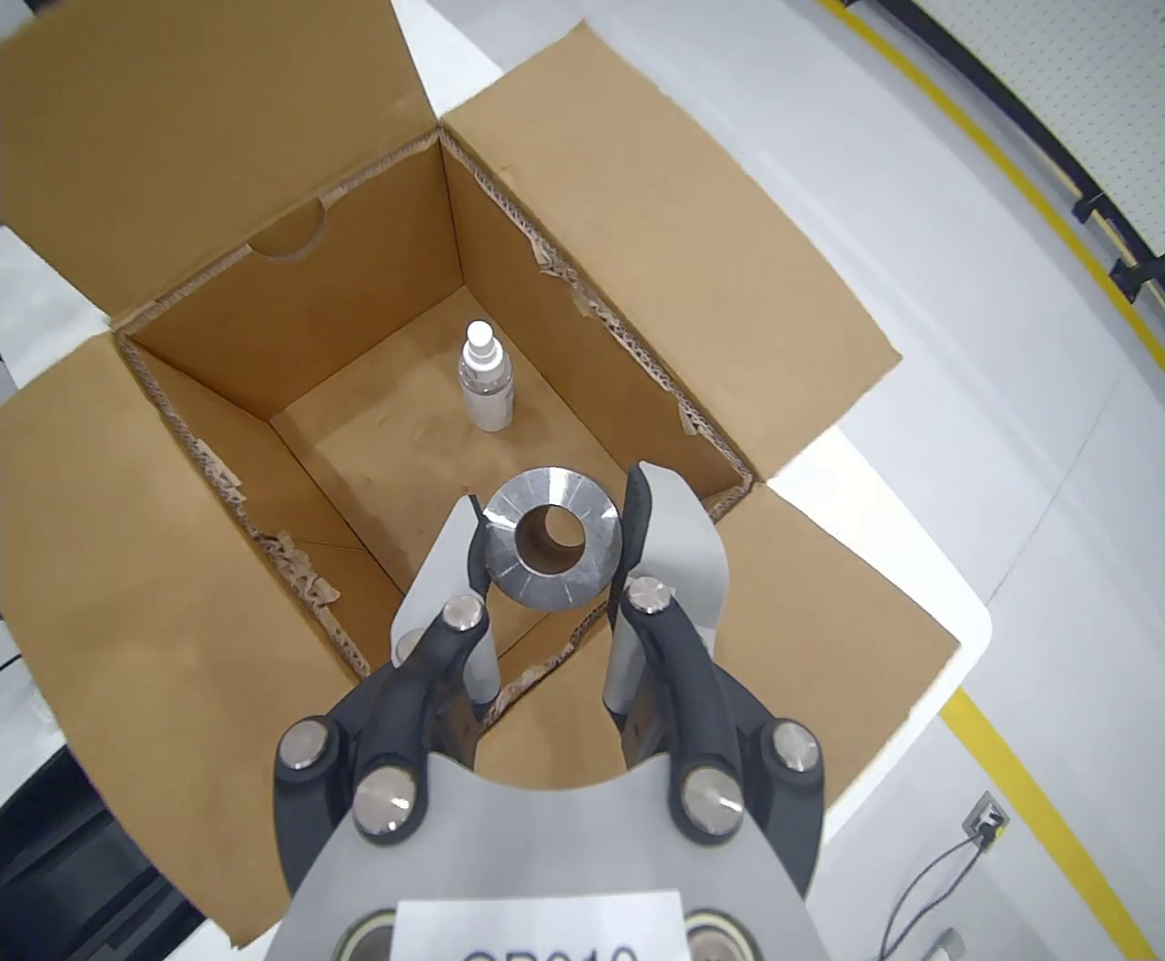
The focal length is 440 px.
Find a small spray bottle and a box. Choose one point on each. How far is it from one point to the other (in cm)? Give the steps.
Small spray bottle: at (483, 381), depth ≈ 30.5 cm
Box: at (637, 227), depth ≈ 26.8 cm
Gap in the image plane ≈ 13.7 cm
Depth gap = 30.5 − 26.8 = 3.7 cm
Distance = √(gap in the image plane² + depth gap²) = √(13.7² + 3.7²) = 14.2 cm
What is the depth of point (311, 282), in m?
0.292
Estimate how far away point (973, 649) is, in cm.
42.5
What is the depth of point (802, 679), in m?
0.208
